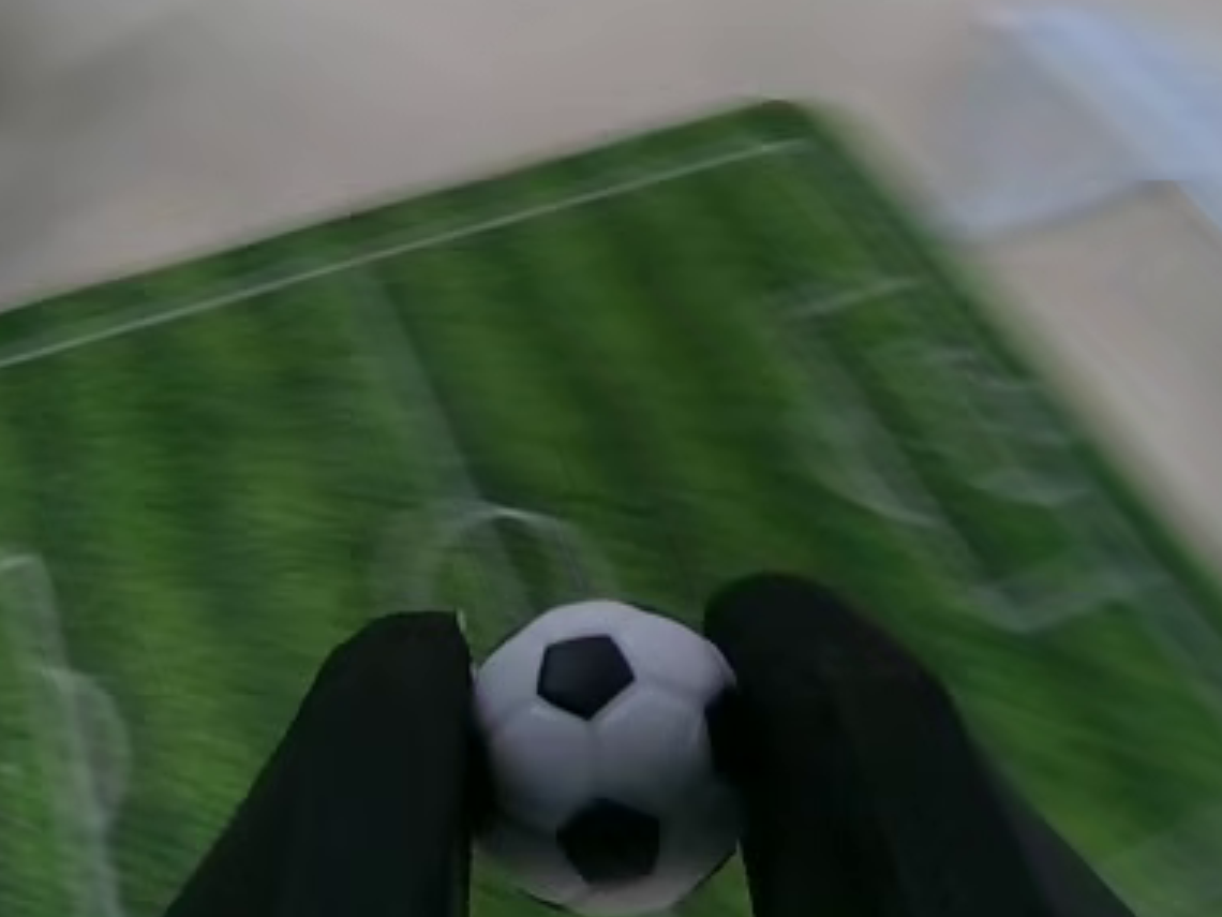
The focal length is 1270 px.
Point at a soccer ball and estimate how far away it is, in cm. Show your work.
Location: (609, 760)
Endpoints: (488, 762), (716, 756)
Size in pixels = √((716 − 488)² + (762 − 756)²) = 228 px
Actual size ≈ 1.5 cm
Distance = focal length × actual size / size in pixels = 1270 × 1.5 / 228 = 8.4 cm
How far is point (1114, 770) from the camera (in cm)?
18.9
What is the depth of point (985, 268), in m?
0.249
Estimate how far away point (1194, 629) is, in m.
0.200
